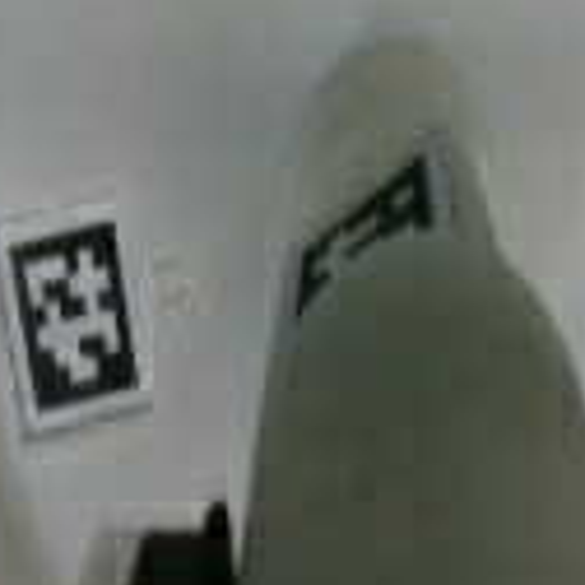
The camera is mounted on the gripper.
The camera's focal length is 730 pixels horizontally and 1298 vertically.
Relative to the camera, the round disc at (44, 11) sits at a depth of 13.6 centimetres.
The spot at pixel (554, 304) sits 14.2 centimetres from the camera.
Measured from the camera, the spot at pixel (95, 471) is 15.6 centimetres away.
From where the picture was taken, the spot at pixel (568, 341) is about 14.4 centimetres away.
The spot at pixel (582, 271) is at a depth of 14.0 centimetres.
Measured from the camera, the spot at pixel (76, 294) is 14.8 centimetres away.
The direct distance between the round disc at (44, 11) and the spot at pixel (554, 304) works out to 10.1 centimetres.
